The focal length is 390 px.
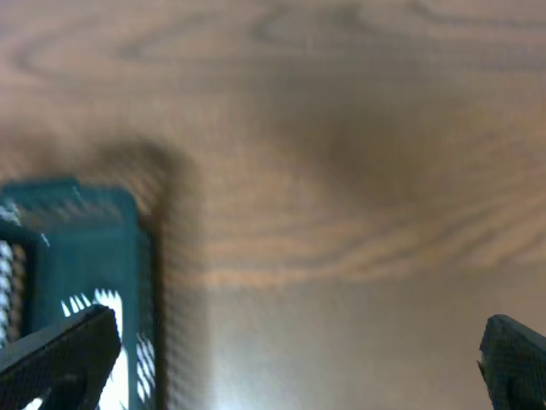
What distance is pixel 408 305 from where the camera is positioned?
1.086 feet

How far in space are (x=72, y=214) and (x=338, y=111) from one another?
25.1 centimetres

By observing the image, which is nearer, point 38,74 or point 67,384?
point 67,384

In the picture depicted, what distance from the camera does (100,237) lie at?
0.350 meters

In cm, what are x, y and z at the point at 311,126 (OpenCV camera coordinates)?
(3.7, -7.6, 37.3)

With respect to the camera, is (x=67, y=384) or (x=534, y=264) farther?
(x=534, y=264)

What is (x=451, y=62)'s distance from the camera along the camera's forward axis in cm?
38.4

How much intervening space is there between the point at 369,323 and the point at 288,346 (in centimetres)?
7.2

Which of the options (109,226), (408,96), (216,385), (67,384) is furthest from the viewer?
(408,96)

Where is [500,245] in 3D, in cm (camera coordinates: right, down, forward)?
(20.7, 3.7, 34.0)

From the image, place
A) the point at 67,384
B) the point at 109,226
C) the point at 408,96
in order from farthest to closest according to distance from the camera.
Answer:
the point at 408,96, the point at 109,226, the point at 67,384

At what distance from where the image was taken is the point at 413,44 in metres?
0.390

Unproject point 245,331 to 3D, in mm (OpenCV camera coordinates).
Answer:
(-23, 107, 332)

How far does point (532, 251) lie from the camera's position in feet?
1.106

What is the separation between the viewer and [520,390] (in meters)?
0.079

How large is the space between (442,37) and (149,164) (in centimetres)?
32.4

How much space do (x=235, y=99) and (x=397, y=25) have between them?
0.617ft

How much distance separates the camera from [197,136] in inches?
14.74

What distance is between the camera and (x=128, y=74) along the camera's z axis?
1.288 ft

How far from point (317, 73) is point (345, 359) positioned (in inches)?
10.61

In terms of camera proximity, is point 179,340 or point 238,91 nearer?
point 179,340

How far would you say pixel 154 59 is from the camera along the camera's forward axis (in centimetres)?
39.6

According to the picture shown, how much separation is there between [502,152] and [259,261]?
0.834 feet
